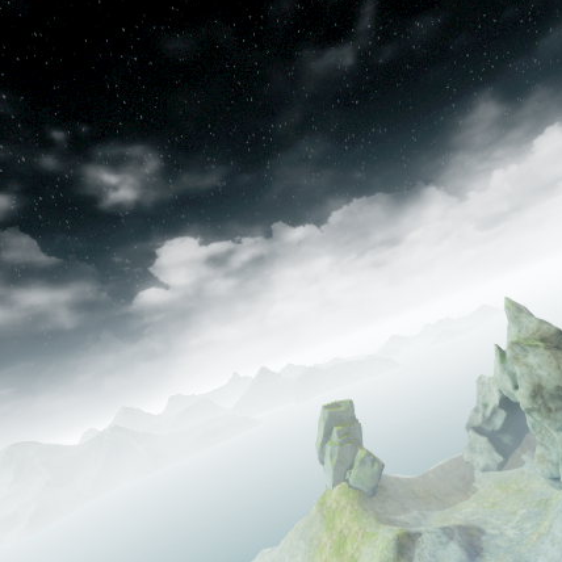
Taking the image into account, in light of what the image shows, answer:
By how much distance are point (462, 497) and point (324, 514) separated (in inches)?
998

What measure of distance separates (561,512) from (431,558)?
18530mm

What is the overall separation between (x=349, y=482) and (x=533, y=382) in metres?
36.7

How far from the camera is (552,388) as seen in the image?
58700 millimetres

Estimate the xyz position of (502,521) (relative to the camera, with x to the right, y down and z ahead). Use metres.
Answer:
(34.24, 37.26, 59.59)

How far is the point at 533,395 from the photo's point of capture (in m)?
59.7

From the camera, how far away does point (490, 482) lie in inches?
2818

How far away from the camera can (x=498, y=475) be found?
7147 cm

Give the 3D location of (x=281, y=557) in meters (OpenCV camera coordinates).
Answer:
(0.71, 50.83, 76.25)

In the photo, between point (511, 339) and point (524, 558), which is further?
point (511, 339)

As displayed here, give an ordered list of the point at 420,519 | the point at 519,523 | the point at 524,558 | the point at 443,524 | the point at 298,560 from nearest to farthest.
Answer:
the point at 524,558 → the point at 519,523 → the point at 443,524 → the point at 420,519 → the point at 298,560

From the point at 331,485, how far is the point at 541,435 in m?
37.8

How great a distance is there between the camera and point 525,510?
59.8 meters

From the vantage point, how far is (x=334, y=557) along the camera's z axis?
6621 centimetres

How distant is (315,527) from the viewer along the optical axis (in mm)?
73623

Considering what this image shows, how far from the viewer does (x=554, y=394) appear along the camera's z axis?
5851 centimetres

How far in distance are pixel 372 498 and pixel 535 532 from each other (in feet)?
88.8

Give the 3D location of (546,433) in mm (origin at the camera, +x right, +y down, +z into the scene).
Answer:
(41192, 23774, 59147)

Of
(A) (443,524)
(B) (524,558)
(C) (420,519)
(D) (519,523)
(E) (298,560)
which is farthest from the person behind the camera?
(E) (298,560)

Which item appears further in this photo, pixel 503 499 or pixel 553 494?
pixel 503 499

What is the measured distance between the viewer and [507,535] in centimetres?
5584

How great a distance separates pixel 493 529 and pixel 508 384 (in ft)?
74.5

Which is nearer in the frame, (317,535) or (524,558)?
(524,558)
